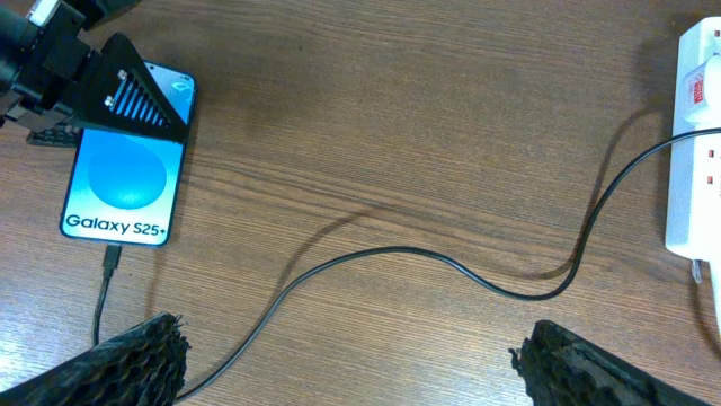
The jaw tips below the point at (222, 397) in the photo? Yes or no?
No.
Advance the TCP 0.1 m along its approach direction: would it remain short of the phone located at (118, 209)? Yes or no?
Yes
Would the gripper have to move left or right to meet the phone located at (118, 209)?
My answer: left.
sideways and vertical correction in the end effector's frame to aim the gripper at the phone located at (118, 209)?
You'd move 0.202 m left and 0.061 m down.
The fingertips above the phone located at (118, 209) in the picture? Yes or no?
No.
